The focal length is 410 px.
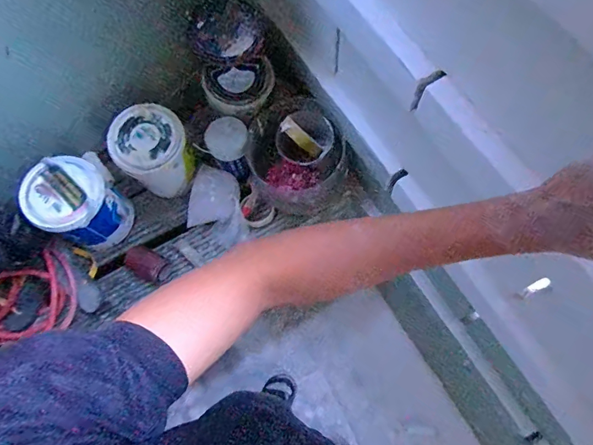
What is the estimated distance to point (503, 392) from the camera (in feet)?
3.68

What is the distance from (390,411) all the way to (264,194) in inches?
35.87

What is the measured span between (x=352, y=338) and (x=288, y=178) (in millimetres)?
750

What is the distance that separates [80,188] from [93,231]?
0.15m

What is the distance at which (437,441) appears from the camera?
4.398 feet

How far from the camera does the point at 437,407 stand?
136.8 cm

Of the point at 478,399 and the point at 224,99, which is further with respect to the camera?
the point at 478,399

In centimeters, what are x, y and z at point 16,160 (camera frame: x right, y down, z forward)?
(-63.8, -14.0, 98.5)

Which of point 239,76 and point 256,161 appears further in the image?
point 256,161

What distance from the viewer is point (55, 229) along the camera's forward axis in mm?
1001

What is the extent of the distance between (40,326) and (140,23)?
771 mm

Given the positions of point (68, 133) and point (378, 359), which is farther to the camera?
point (378, 359)

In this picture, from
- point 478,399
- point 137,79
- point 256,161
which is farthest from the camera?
point 478,399

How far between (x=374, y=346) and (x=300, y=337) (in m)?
0.28

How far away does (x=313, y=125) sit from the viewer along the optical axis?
102.6 cm

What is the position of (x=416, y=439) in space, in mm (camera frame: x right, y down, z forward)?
(418, 755, 1357)

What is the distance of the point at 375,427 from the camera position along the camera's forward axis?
1.40 m

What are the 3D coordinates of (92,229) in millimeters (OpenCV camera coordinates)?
(-519, 20, 1078)

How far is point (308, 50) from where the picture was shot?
0.93 meters

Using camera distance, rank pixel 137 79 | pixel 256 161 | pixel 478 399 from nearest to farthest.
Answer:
pixel 137 79 → pixel 256 161 → pixel 478 399

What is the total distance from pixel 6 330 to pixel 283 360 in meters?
0.85

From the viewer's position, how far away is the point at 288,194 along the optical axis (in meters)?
1.08

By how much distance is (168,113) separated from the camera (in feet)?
3.47
